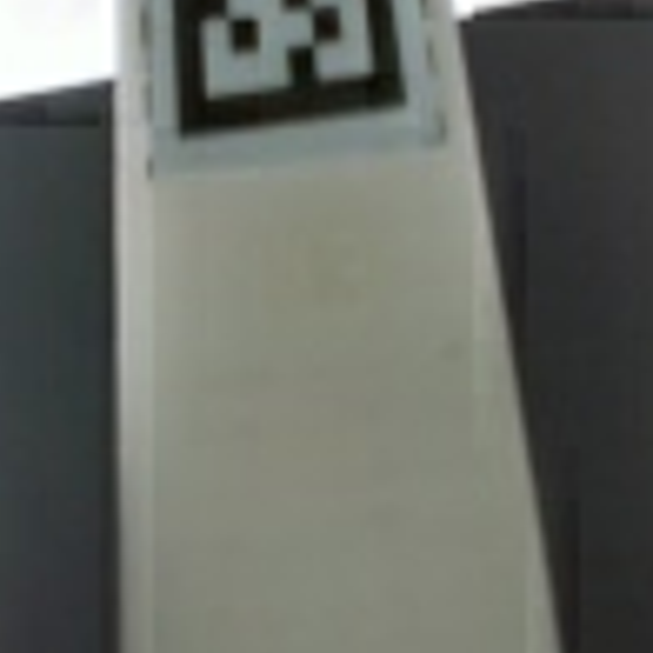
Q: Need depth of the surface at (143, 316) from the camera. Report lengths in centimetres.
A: 8 centimetres
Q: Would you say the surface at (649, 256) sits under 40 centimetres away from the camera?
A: Yes
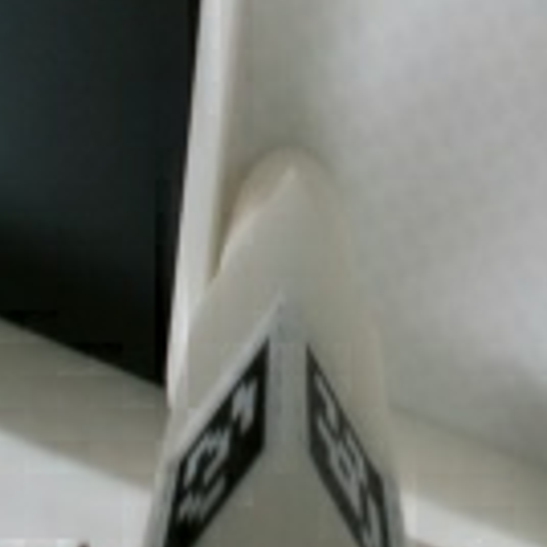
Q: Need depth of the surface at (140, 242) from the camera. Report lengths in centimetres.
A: 18 centimetres
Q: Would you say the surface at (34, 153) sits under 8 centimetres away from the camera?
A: No
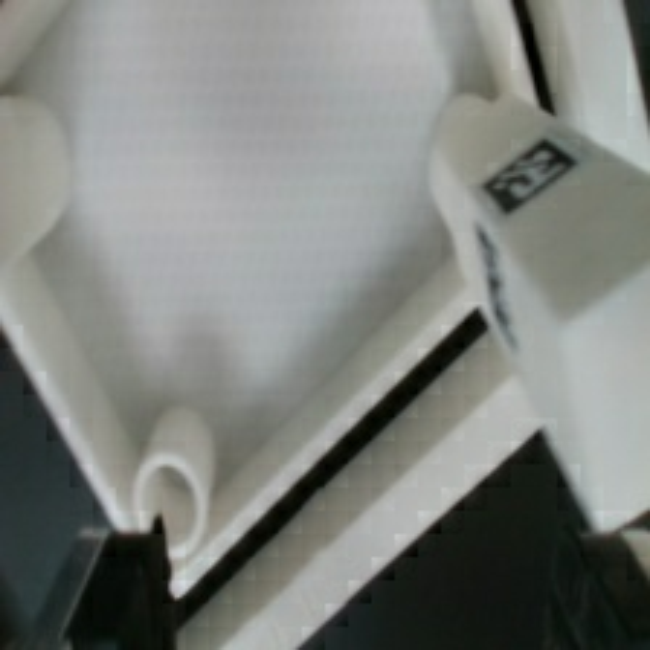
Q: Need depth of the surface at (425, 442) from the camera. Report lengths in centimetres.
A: 22 centimetres
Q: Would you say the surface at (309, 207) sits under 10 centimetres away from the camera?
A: No
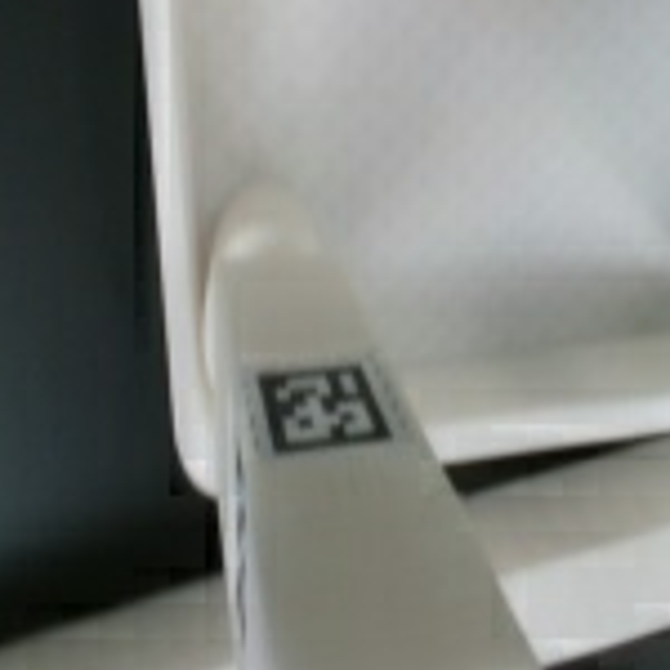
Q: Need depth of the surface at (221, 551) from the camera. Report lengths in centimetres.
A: 23 centimetres
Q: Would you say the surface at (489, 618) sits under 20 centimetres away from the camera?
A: Yes
